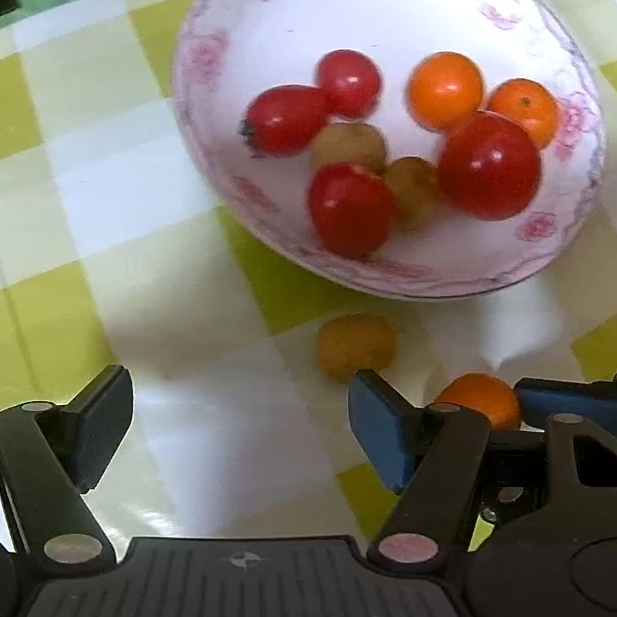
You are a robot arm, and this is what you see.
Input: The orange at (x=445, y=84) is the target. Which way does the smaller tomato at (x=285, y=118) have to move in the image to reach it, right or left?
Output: right
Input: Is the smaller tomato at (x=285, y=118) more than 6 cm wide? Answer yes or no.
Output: No
